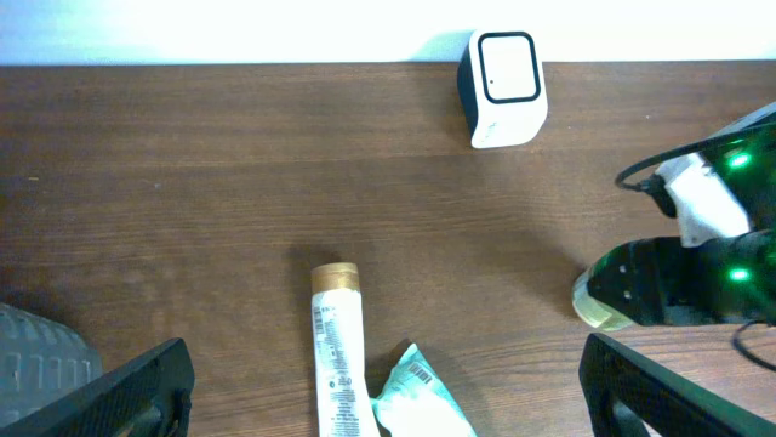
Operator: nearest to the jaws — the small white box located at <502, 92> or the tube located at <346, 416>? Answer in a sentence.
Robot: Of the small white box located at <502, 92> and the tube located at <346, 416>, the one closer to the gripper's fingertips is the tube.
